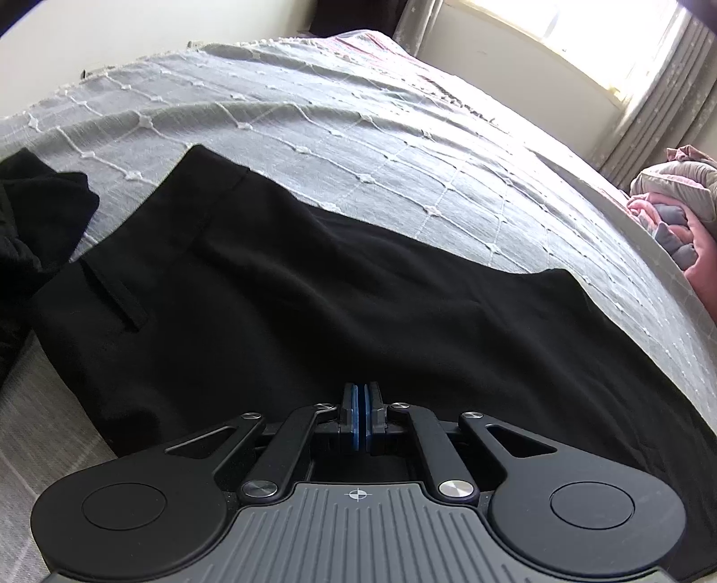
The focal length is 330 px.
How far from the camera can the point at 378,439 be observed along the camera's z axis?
0.097 metres

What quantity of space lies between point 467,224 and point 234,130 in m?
0.253

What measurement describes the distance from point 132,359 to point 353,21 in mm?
2119

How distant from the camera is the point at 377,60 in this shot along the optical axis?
31.16 inches

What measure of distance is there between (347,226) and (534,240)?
0.246 m

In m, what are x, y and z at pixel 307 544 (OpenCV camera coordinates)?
(-0.009, 0.039, 0.045)

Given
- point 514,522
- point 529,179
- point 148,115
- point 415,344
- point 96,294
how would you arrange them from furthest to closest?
point 529,179
point 148,115
point 415,344
point 96,294
point 514,522

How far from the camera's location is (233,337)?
15.8 centimetres

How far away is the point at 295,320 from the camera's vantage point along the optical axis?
17.4cm

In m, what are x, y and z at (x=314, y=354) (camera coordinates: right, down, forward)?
(-0.024, 0.023, 0.169)

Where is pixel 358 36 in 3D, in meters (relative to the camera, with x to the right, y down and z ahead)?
(-0.007, -0.992, 0.919)

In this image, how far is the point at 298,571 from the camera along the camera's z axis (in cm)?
3.9

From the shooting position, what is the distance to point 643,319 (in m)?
0.367

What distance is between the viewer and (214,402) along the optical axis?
0.446ft

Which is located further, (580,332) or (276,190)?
(580,332)

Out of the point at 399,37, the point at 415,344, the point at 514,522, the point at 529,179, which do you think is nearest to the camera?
the point at 514,522

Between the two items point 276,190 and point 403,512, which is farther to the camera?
point 276,190

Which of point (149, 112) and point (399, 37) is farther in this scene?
point (399, 37)

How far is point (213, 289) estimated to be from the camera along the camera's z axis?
0.550 ft

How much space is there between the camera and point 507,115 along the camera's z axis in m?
0.899

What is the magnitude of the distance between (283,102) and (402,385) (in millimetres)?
342

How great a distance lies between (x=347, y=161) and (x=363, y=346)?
0.214 m

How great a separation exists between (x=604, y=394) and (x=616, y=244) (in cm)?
47.1
